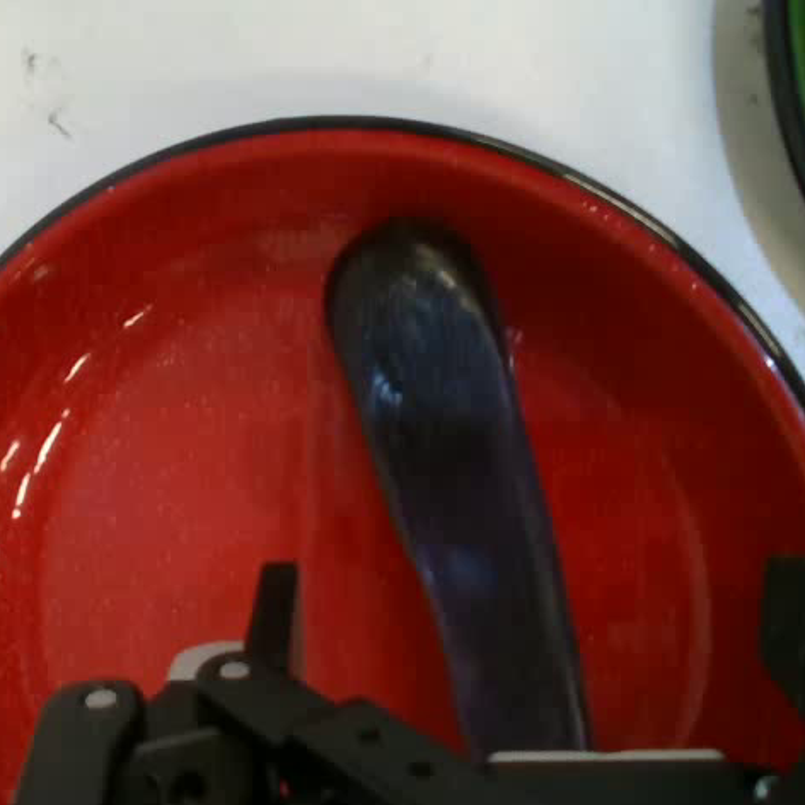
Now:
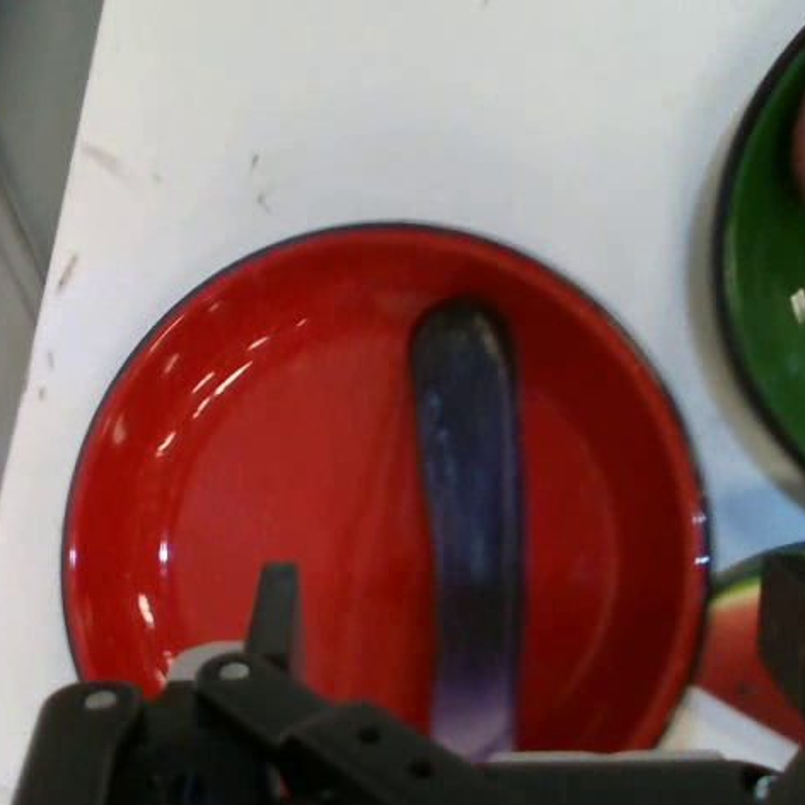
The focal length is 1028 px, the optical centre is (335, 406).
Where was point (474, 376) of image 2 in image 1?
[442, 345]
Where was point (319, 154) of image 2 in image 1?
[128, 34]
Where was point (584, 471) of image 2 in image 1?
[619, 444]
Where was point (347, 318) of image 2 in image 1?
[223, 279]
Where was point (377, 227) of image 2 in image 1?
[241, 134]
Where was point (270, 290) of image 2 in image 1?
[96, 262]
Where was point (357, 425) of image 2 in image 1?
[272, 435]
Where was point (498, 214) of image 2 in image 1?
[417, 78]
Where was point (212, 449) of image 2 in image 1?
[66, 508]
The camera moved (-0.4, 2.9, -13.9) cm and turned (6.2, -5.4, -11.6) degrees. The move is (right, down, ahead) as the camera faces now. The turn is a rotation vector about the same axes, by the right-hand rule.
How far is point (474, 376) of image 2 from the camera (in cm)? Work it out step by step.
In image 1: (442, 345)
Lens distortion: small
Corrected for the turn = (442, 345) rotated by (-6.2, 5.4, 11.6) degrees = (540, 489)
Parallax in y = 489 - 376 = 113 px
Pixels from centre = 489 - 406 = 83 px
Depth = (focal length · move down - pixels from centre · move ahead) / parallax = (1028 · 2.9 - 83 · (-13.9)) / 113 = (2981.2 - (-1153.7)) / 113 = 4134.9 / 113 = 36.6 cm
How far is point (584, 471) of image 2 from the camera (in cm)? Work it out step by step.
In image 1: (619, 444)
Lens distortion: small
Corrected for the turn = (619, 444) rotated by (-6.2, 5.4, 11.6) degrees = (705, 628)
Parallax in y = 628 - 471 = 157 px
Pixels from centre = 628 - 406 = 222 px
Depth = (focal length · move down - pixels from centre · move ahead) / parallax = (1028 · 2.9 - 222 · (-13.9)) / 157 = (2981.2 - (-3085.8)) / 157 = 6067 / 157 = 38.6 cm
